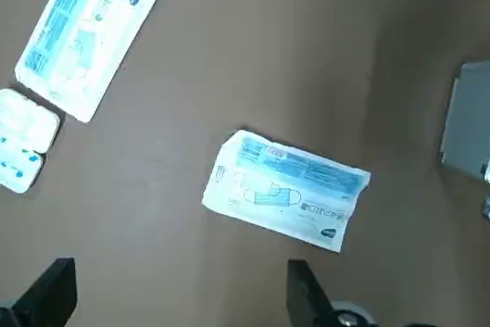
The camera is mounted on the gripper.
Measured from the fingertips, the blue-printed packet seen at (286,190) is 44.8 cm away.
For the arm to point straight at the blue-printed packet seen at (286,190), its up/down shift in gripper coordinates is 7.0 cm down.
